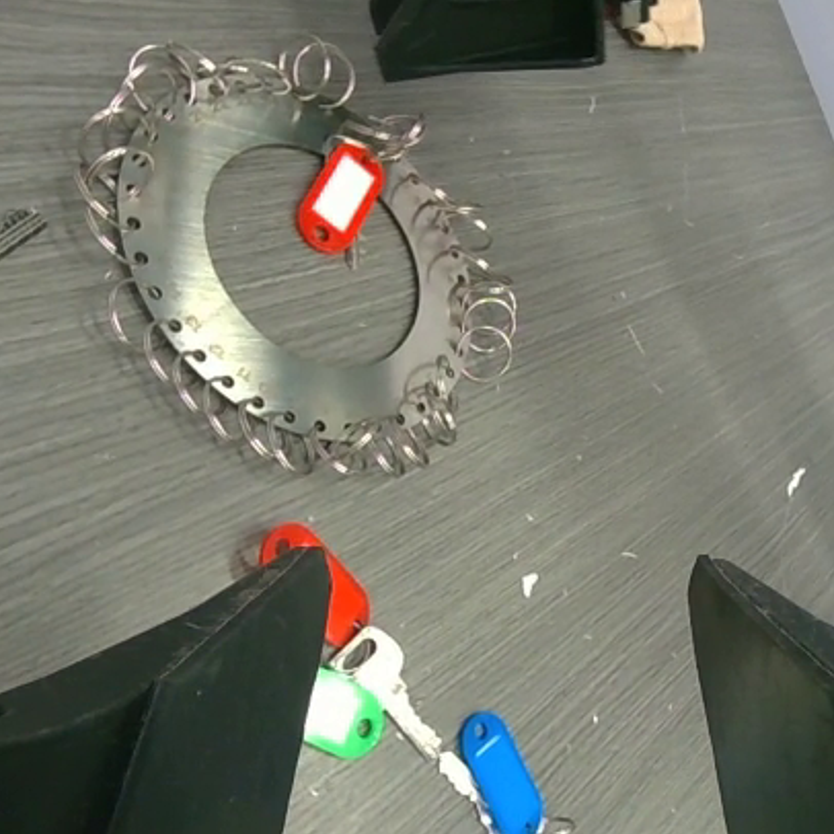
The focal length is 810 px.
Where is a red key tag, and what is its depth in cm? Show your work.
Position in the image: (337, 204)
Endpoints: (313, 186), (366, 212)
Size in pixels = sqrt((366 - 313)^2 + (212 - 186)^2) = 59 px
True size ≈ 2.1 cm
Distance from the camera = focal length * true size / size in pixels = 810 * 2.1 / 59 = 28.8 cm
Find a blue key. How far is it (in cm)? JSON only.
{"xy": [506, 785], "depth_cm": 28.7}
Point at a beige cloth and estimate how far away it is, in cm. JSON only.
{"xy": [674, 25], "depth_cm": 50.0}
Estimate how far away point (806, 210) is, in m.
0.596
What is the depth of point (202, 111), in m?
0.276
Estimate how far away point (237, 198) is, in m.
0.277
